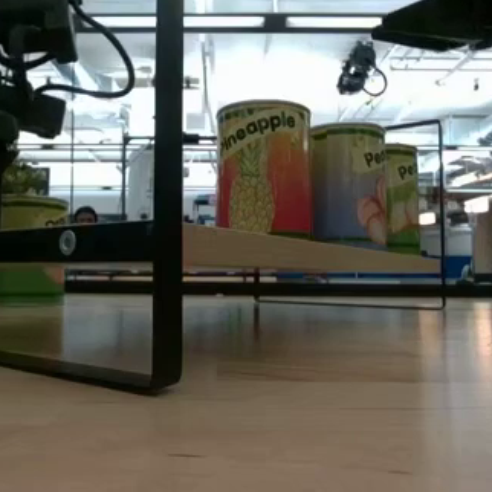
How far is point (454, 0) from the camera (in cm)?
39.5
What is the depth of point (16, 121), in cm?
36.7
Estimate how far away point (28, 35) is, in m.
0.419
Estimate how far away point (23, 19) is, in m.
0.411
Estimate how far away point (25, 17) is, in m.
0.411
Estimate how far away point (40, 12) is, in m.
0.413
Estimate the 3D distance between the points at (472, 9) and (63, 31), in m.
0.329
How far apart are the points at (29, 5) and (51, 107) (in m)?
0.084
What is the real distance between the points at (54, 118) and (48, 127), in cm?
1.0
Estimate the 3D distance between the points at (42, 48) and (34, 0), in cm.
3.9
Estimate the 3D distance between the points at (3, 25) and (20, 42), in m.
0.018
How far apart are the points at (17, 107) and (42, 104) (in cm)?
2.1
